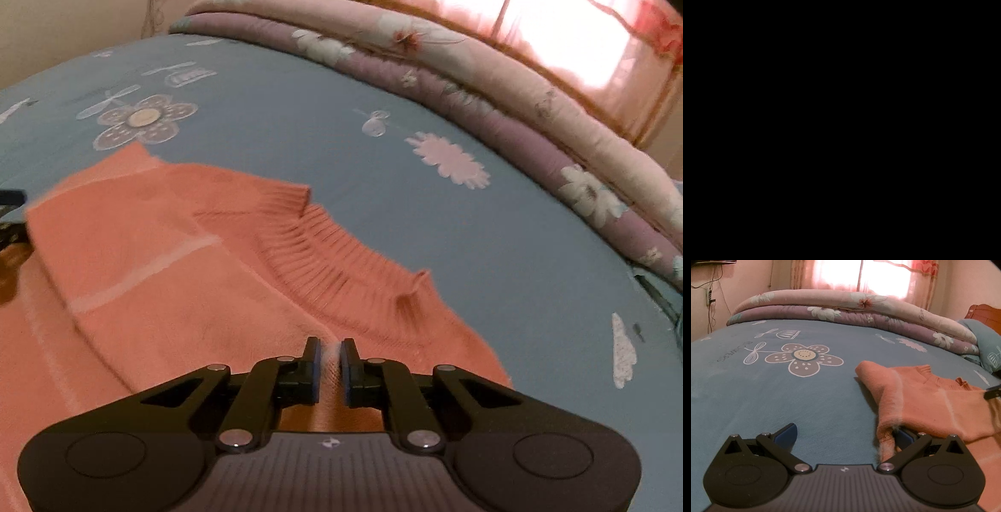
how far away is the bed @ (x=768, y=395) from the point at (x=858, y=387)
Use a full sentence.
Answer: The straight-line distance between the point at (x=858, y=387) and the bed @ (x=768, y=395) is 141 mm.
I want to know how far the point at (x=769, y=370) is from the rolled floral quilt @ (x=846, y=312). Use a full sentence.
Answer: The real-world distance between the point at (x=769, y=370) and the rolled floral quilt @ (x=846, y=312) is approximately 615 mm.
Camera-to-bed @ (x=768, y=395) range? Use a full sentence.
Answer: The bed @ (x=768, y=395) sits 188 mm from the camera.
Let me know the depth of the point at (x=858, y=387). Use a full sentence.
Answer: From where the picture was taken, the point at (x=858, y=387) is about 236 mm away.
Going by depth from the camera, is the point at (x=752, y=447) the nearer one relative to the rolled floral quilt @ (x=846, y=312)? Write 1 for yes and 0 for no.
Answer: 1
Less than 400 mm between the lens and the point at (x=799, y=389)? Write 1 for yes and 0 for no.
Answer: 1
Which is the far one, the point at (x=769, y=370) or the point at (x=948, y=338)? Use a full sentence.
Answer: Between the point at (x=769, y=370) and the point at (x=948, y=338), the one lying at greater depth is the point at (x=948, y=338).
Which object lies further away from the lens, the point at (x=936, y=285) or the point at (x=910, y=455)? Use a full sentence.
Answer: As for the point at (x=936, y=285) and the point at (x=910, y=455), the farther away is the point at (x=936, y=285).
